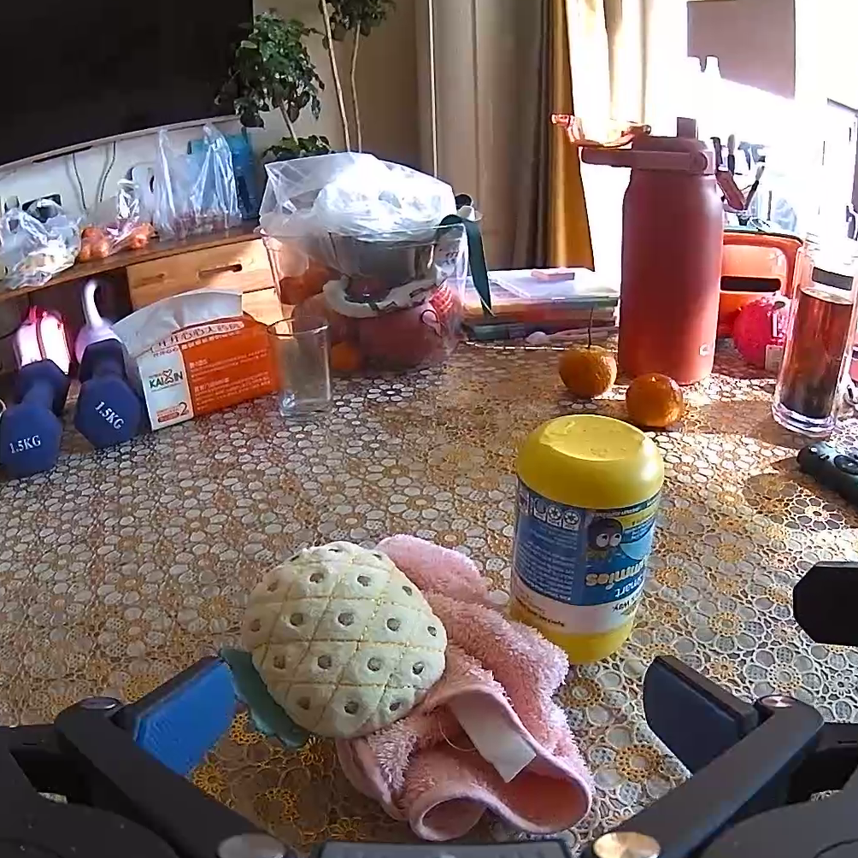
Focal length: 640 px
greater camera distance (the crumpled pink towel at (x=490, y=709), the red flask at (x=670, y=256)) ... the red flask
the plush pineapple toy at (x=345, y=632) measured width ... 6.7cm
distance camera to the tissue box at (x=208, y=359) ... 52.7cm
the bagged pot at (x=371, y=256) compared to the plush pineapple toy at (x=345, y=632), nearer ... the plush pineapple toy
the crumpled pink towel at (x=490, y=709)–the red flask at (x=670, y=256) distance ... 47.3cm
